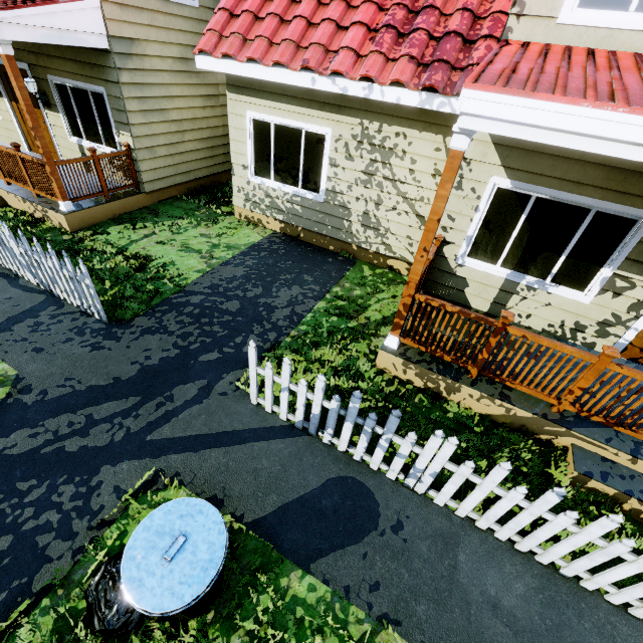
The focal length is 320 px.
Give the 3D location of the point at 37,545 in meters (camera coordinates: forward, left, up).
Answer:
(2.90, 2.56, -2.02)

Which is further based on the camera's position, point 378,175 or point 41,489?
point 378,175

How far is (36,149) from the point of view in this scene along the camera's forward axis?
371 inches

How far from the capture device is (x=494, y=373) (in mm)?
4238

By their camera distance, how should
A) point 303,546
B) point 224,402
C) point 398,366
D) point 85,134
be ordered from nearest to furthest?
point 303,546 < point 224,402 < point 398,366 < point 85,134

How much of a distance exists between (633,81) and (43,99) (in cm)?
1139

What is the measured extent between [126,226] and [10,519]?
6231 mm

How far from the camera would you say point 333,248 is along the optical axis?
7527mm

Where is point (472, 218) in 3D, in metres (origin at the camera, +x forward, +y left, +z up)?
(4.99, -2.35, 1.60)

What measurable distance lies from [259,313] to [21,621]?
13.6 ft

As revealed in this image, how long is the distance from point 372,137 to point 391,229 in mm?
1728

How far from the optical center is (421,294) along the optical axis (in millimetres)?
4113

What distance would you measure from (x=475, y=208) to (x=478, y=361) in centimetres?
236

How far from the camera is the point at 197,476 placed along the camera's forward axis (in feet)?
11.4

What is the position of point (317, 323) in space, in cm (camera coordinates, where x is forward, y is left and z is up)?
(552, 6, -3)

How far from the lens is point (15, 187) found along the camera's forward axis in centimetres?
752

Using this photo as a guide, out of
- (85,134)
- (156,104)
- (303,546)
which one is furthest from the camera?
(85,134)

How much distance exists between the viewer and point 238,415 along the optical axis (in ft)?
13.4

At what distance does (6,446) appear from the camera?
3.51 m

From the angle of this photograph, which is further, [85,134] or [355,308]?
[85,134]

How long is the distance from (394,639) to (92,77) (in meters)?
10.6

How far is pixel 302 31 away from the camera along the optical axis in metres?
5.45

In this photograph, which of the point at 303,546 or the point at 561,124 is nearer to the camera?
the point at 561,124
